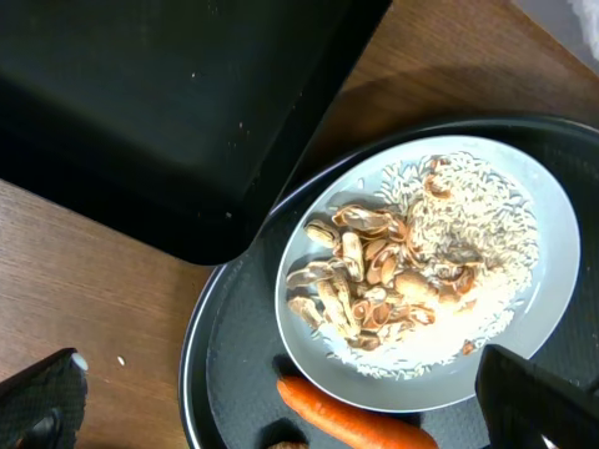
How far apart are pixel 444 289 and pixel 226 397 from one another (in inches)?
6.43

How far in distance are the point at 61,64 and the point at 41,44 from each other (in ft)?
0.040

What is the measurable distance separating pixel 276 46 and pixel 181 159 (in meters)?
0.078

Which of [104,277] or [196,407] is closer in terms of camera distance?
[104,277]

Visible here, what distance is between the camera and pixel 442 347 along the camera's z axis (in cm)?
28.1

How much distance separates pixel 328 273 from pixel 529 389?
17.0 centimetres

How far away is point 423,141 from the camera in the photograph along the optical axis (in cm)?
22.4

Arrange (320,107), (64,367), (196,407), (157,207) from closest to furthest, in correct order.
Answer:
(64,367)
(320,107)
(157,207)
(196,407)

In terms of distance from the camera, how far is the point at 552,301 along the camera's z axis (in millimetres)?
266

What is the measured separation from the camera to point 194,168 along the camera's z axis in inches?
8.82

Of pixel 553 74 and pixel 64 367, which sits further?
pixel 553 74

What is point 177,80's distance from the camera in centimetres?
20.7

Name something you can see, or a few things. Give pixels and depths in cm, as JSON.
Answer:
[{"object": "white plate", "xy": [554, 270], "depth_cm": 26.2}, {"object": "shallow black bin", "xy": [134, 112], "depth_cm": 21.0}]

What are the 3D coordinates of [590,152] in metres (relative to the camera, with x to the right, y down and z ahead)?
(0.172, -0.042, 0.243)

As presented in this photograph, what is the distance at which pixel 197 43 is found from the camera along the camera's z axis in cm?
20.2

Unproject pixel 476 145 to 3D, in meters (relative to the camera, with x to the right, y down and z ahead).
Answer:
(0.098, -0.044, 0.229)

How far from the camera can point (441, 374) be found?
29.1 centimetres

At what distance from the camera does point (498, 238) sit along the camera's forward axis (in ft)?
0.824
